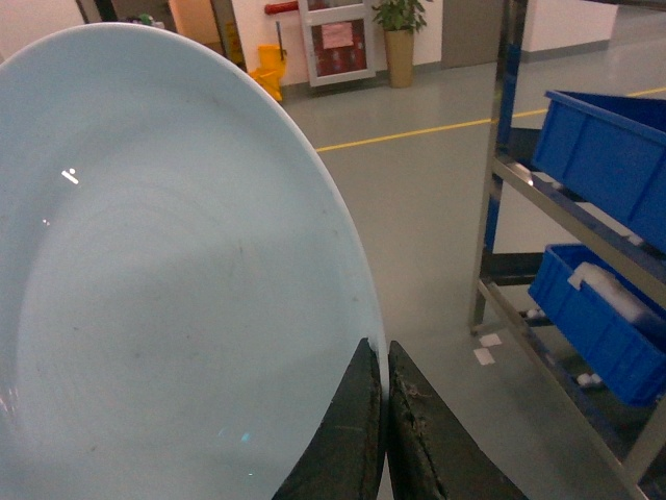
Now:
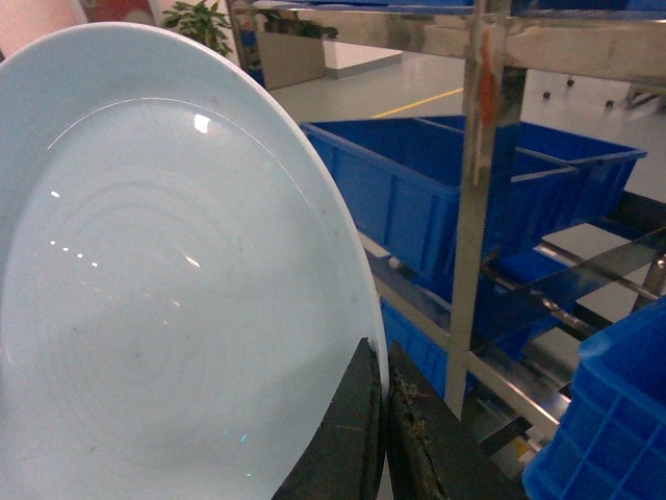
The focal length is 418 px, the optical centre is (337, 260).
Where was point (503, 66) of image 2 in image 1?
out of view
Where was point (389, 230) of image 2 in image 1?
[638, 207]
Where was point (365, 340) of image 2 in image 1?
on the gripper
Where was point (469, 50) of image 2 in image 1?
out of view
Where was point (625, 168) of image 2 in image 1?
out of view
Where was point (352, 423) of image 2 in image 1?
on the gripper
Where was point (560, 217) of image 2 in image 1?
out of view
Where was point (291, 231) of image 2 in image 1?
moved
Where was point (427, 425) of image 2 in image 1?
on the gripper
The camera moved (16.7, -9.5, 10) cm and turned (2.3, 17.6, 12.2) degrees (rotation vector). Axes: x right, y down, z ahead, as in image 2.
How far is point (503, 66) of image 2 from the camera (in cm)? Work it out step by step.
Same point in image 1: out of view, so can't triangulate
Depth by eye: about 38.7 cm
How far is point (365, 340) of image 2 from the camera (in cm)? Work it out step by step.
Same point in image 1: it moves with the camera, so can't triangulate
Depth by eye: about 9.0 cm
